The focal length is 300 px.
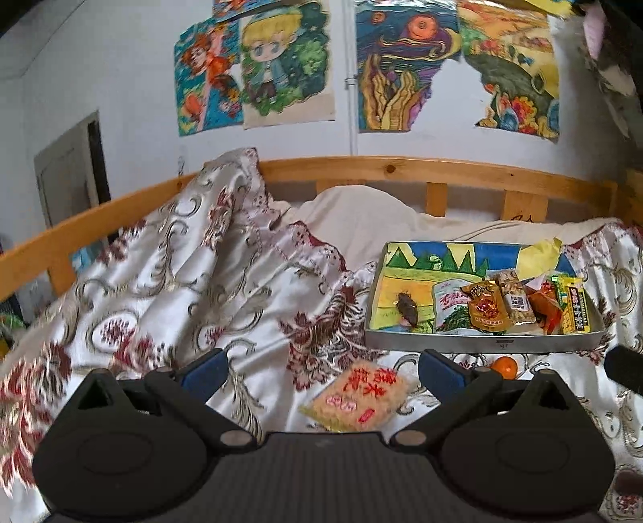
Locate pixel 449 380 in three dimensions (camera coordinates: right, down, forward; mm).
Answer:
(50, 40, 107)

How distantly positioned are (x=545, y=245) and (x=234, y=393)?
575 mm

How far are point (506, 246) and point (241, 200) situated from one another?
1.751 ft

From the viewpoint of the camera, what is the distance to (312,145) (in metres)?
0.710

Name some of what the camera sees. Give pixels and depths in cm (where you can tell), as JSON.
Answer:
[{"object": "floral satin bedspread", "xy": [193, 281], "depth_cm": 36.8}, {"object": "shallow grey tray", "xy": [474, 342], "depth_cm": 33.5}, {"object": "wooden bed rail", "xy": [382, 169], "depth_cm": 63.3}, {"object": "cream pillow", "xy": [361, 217], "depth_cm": 60.6}, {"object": "small orange", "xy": [504, 366]}]

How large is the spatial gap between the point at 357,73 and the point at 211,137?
45.5 cm

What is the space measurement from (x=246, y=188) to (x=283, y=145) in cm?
22.6

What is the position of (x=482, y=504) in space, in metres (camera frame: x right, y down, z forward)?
(0.028, 0.040, 0.036)

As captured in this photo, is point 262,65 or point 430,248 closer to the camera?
point 430,248

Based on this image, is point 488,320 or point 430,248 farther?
point 430,248

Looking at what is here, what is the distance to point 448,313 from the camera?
39.4 cm

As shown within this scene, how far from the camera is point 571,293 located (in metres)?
0.325

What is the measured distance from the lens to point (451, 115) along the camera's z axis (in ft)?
1.914

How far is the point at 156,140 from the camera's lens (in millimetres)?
819

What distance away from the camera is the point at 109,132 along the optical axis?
0.850 m

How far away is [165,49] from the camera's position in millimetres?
653

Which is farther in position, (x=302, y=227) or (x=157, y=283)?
(x=302, y=227)

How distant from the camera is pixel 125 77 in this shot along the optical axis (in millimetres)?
728
